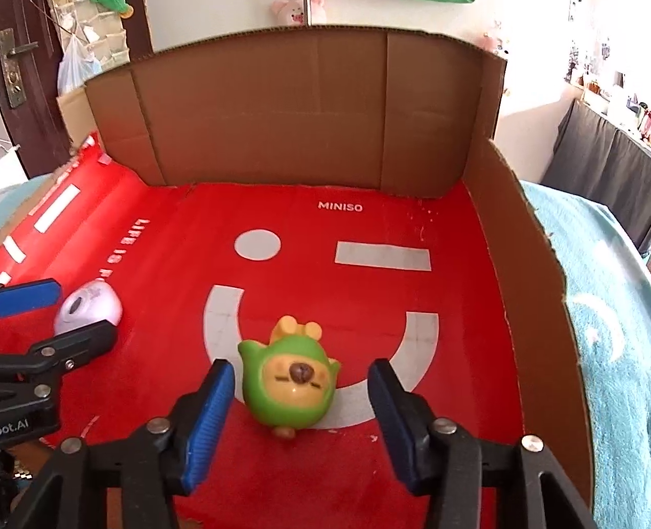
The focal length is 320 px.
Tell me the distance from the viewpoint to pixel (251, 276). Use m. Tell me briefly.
It's 0.199 meters away.
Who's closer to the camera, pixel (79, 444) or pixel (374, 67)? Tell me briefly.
Pixel (79, 444) is in front.
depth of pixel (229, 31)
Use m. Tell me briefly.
Pixel (229, 31) sits about 0.968 meters away.
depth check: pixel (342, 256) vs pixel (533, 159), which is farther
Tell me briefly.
Pixel (533, 159) sits farther back.
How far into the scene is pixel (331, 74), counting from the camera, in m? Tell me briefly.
Maybe 0.197 meters.
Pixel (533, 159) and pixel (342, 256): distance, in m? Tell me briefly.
Straight line: 1.458 meters.
